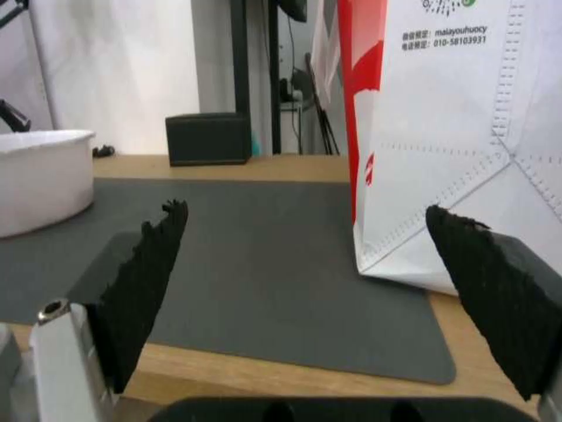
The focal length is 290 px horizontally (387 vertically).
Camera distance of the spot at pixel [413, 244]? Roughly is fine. ~25 centimeters
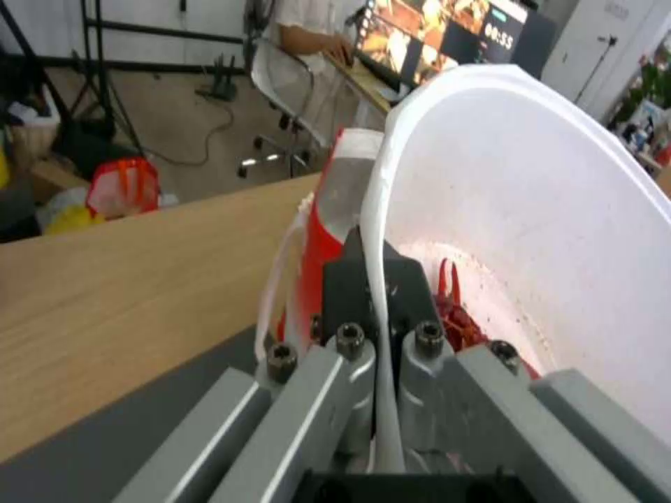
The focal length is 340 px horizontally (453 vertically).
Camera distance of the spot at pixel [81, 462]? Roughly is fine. ~37 centimeters
